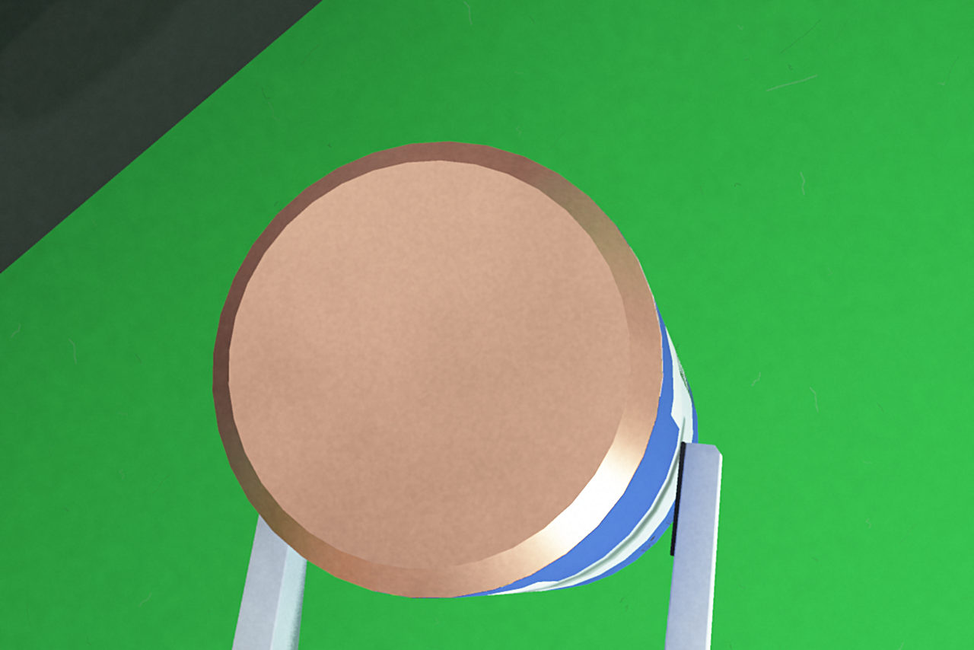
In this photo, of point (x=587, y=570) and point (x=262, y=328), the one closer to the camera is point (x=262, y=328).
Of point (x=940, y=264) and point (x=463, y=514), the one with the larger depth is point (x=940, y=264).
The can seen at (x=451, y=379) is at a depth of 0.208 meters.
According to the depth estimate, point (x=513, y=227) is 0.210 meters from the camera.
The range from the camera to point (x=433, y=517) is 0.205 meters.
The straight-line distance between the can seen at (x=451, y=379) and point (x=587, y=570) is 0.067 meters.
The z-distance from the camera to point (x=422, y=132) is 0.510 meters.
